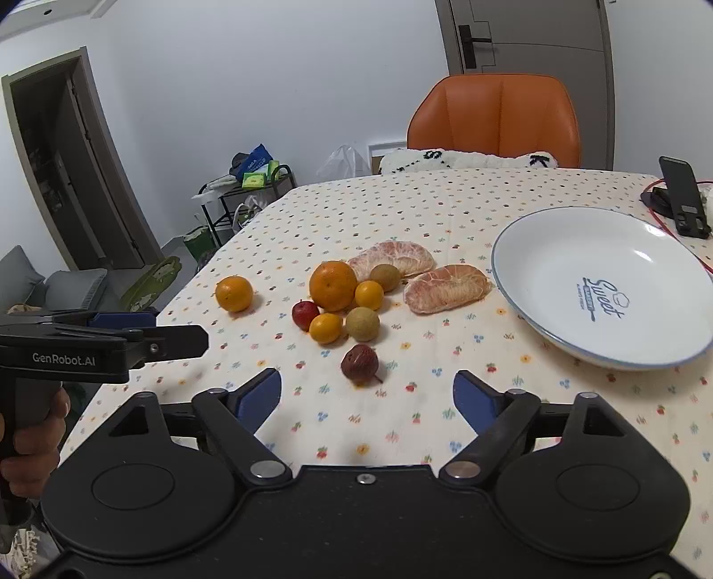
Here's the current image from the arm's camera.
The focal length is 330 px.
- the spot at x=279, y=336 depth (from camera) (m): 0.28
- the spot at x=329, y=237 depth from viewpoint (m): 0.41
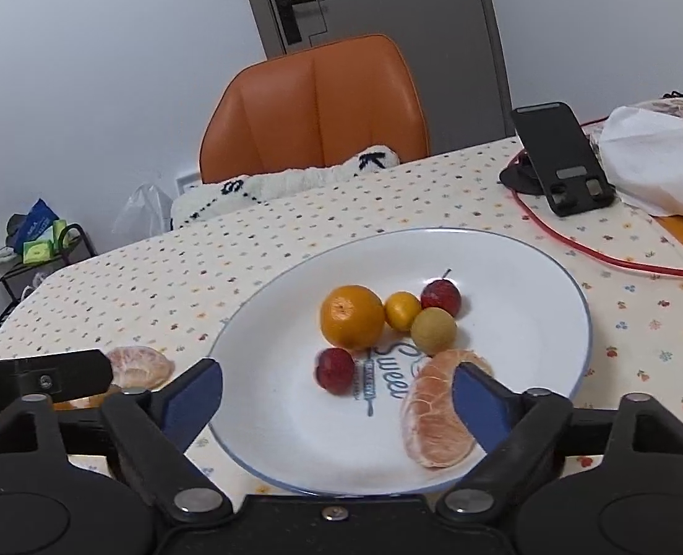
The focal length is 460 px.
- the spot at x=89, y=438 depth (from camera) (m): 0.08
- the spot at x=52, y=38 depth from viewpoint (m): 1.39
